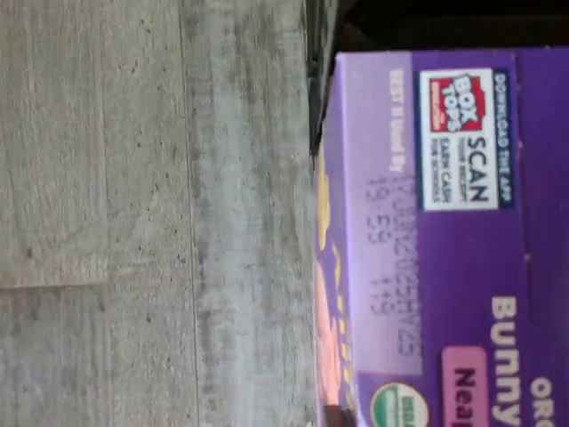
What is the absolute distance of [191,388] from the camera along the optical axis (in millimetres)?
362

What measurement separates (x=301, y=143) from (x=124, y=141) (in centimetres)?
12.2

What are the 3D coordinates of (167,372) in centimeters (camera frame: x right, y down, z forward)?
(-8.4, 10.0, 36.3)

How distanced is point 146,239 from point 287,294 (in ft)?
0.340

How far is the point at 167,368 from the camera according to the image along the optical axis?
363mm

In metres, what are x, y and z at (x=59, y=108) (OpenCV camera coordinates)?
(-0.160, -0.079, 0.371)

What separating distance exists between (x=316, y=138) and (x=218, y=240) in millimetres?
97

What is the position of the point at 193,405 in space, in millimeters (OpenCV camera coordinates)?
(-66, 122, 362)

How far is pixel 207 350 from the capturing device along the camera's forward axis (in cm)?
36.4

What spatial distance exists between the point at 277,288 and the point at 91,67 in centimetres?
20.0

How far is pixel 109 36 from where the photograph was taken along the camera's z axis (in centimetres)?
37.4

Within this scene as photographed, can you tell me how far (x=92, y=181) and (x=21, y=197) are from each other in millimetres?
49

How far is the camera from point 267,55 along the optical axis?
374 millimetres

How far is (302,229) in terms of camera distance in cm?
36.9

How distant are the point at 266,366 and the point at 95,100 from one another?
217 millimetres

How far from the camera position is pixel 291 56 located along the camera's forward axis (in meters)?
0.374

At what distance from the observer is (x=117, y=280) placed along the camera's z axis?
0.366 m

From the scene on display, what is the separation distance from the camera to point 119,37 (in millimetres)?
374
